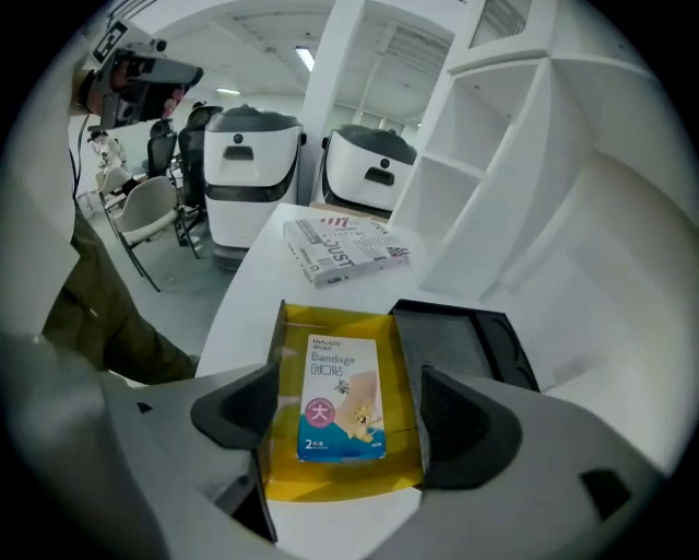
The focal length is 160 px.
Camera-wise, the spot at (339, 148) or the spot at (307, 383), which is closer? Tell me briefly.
The spot at (307, 383) is in front.

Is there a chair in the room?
Yes, there are chairs on the left side of the room.

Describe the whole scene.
A gripper with dark fingertips is held over a white table, where a box labelled Bandage lies in a yellow tray beside a black tray and another printed box. To the right are white shelves, and behind the table stand two large white and black machines. On the left, someone's arm holds up a grey device, with chairs and another person further back.

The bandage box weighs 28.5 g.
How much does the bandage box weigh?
The bandage box weighs 28.5 g.

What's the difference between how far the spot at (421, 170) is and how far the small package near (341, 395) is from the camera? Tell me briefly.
The spot at (421, 170) sits 23.3 centimeters further back.

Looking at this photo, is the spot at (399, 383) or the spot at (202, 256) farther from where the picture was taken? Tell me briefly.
The spot at (202, 256).

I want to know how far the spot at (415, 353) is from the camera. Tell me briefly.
That's 16.9 centimeters.

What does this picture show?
It shows a gripper's view of a white table with a bandage box in a yellow tray, in a room with chairs, shelves and large white and black machines.

